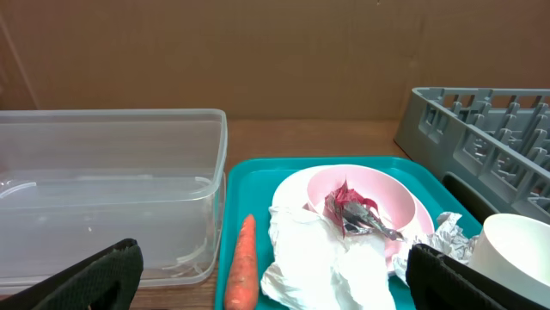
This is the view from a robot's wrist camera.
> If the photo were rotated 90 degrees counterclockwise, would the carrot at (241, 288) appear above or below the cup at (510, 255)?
below
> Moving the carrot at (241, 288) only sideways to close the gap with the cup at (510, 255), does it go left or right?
right
